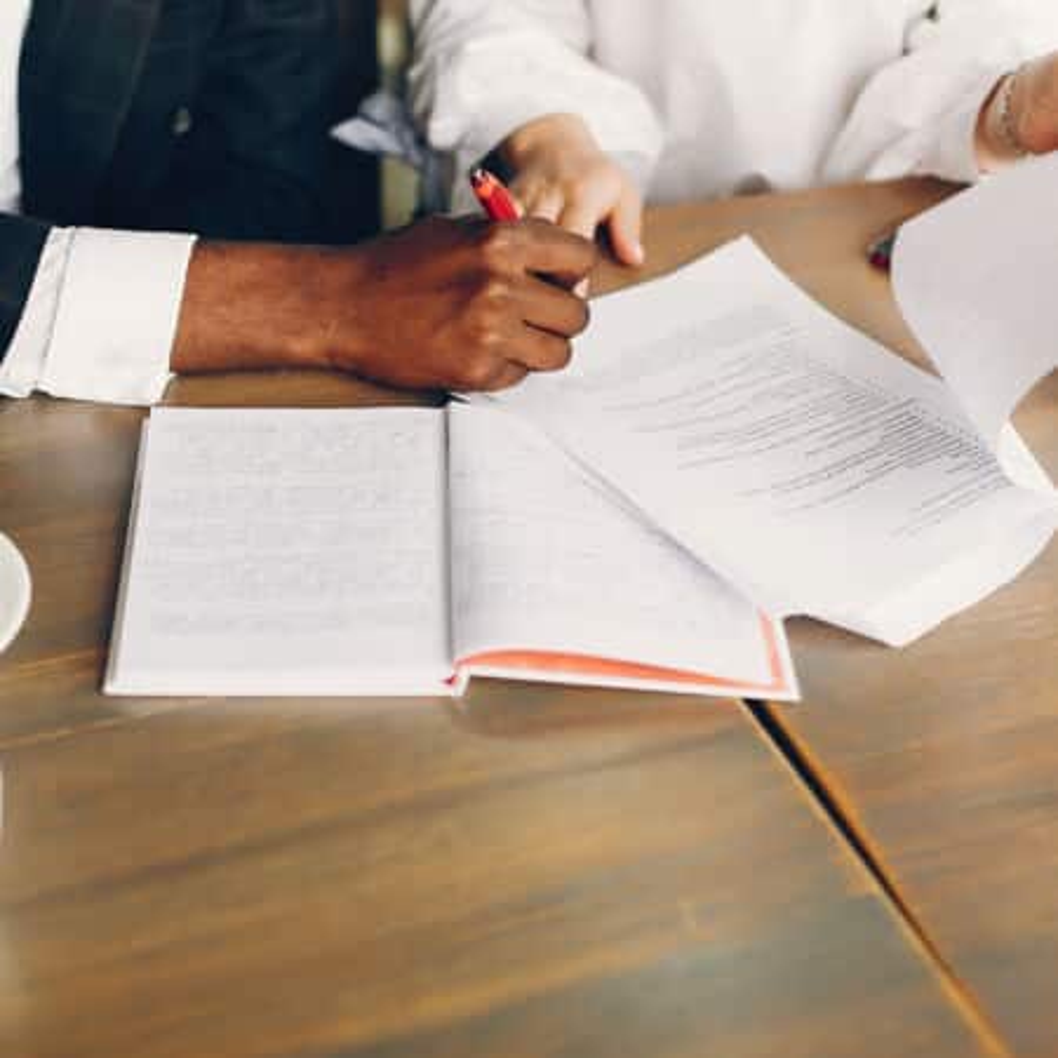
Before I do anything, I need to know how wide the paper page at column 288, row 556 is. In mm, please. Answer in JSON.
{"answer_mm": 145}
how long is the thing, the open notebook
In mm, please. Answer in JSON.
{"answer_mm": 285}
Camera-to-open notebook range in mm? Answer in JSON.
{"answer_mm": 872}
